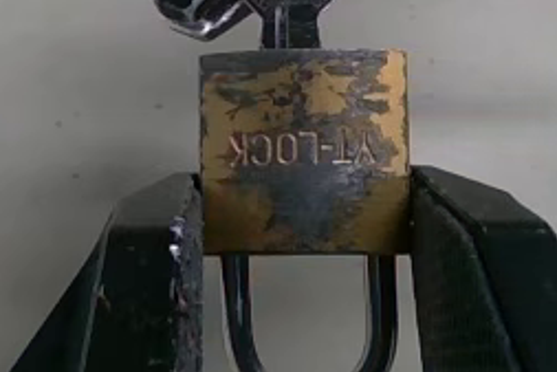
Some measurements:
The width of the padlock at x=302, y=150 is 2.3 centimetres.
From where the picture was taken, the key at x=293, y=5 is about 10.7 centimetres away.
